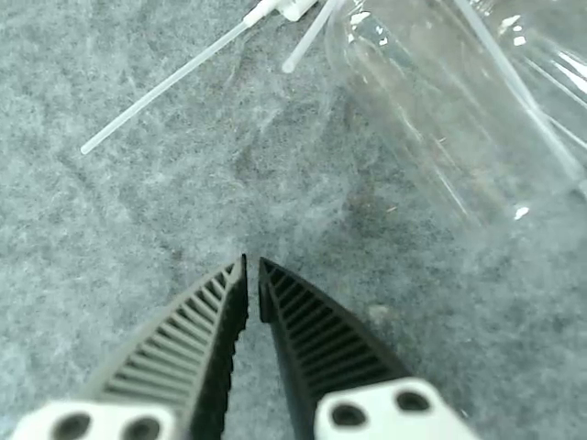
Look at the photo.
Q1. Compute the depth of the dip tube at (165, 87) in camera coordinates. In cm, please.
A1. 15.9 cm

Q2. Report the depth value at the spot at pixel (404, 113). In cm, please.
A2. 15.0 cm

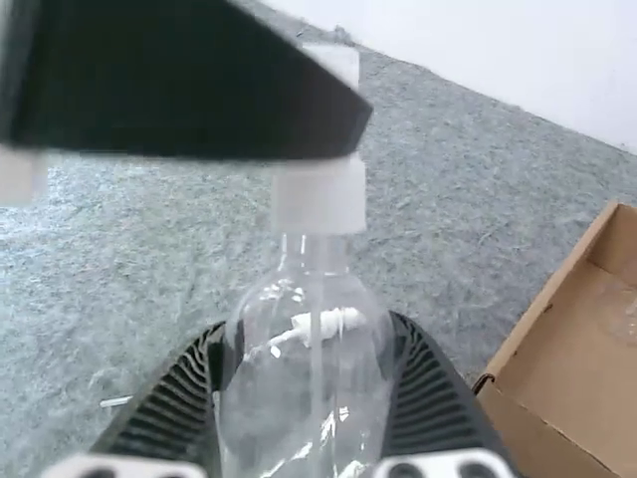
Q3. Compute the depth of the spot at pixel (544, 369) in camera coordinates. In cm, please.
A3. 26.4 cm

Q4. Report the depth value at the spot at pixel (99, 351). In cm, please.
A4. 25.2 cm

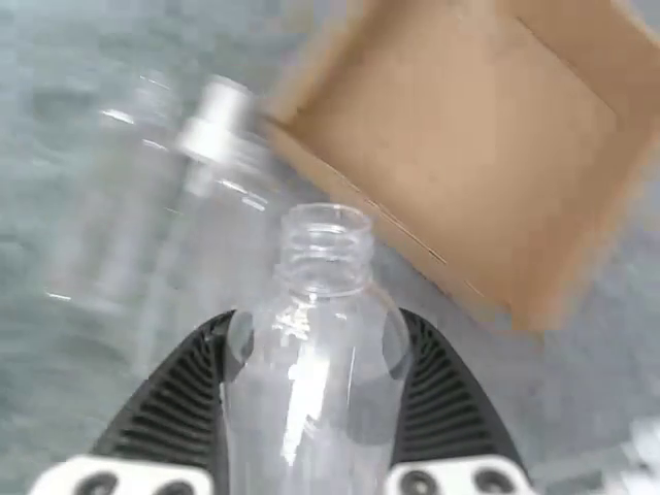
Q5. Compute the depth of the spot at pixel (499, 21) in camera coordinates. In cm, please.
A5. 30.2 cm

Q6. Report the depth value at the spot at pixel (190, 231). In cm, please.
A6. 24.9 cm

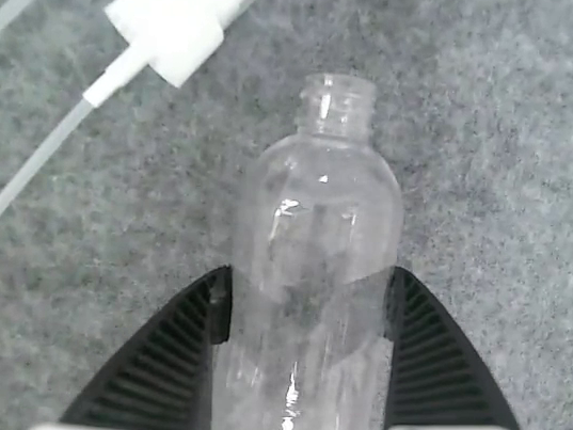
Q7. Compute the depth of the spot at pixel (568, 101) in camera coordinates. In cm, please.
A7. 15.9 cm

Q8. Report the depth value at the spot at pixel (450, 43). In cm, please.
A8. 14.5 cm

